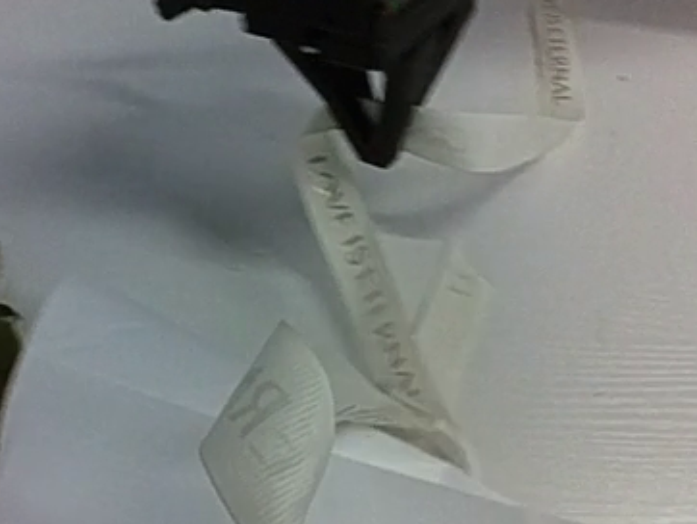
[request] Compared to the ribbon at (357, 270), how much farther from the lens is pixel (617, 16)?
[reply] by 8.3 cm
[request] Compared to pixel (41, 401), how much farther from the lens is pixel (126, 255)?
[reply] by 11.0 cm
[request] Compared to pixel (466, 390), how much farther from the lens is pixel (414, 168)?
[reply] by 6.2 cm
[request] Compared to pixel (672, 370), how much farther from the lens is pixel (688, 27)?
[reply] by 10.1 cm
